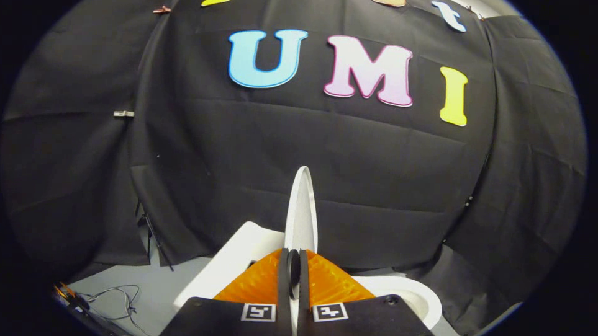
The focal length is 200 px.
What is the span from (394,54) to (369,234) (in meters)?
0.925

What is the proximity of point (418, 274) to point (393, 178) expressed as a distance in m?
0.827

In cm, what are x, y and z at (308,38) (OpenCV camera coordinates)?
(4.3, -60.5, 66.9)

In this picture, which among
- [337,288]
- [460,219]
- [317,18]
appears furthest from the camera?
[460,219]

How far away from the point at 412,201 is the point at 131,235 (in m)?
1.454

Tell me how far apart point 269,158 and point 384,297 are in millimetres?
753

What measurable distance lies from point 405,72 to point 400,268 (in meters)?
1.245

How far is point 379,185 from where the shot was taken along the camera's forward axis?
79.2 centimetres

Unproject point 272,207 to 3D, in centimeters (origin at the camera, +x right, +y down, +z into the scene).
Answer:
(-11.3, 19.6, 84.5)

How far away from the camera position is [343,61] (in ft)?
2.251

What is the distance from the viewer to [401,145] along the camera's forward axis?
0.748 m

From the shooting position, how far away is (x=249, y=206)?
2.791ft

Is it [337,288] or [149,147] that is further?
[149,147]

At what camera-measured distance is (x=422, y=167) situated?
2.497 ft

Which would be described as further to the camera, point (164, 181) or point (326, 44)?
point (164, 181)

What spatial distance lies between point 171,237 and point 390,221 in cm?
112.4

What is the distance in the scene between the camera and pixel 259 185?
0.823 metres

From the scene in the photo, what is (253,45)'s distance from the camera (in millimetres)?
684

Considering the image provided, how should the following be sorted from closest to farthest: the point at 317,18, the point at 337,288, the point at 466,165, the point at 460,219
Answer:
1. the point at 337,288
2. the point at 317,18
3. the point at 466,165
4. the point at 460,219

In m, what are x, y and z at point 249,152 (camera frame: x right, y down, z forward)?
(-0.198, -0.072, 0.792)

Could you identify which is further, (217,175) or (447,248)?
(447,248)

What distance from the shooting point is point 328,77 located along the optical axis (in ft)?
2.315

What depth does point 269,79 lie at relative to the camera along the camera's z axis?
718 mm
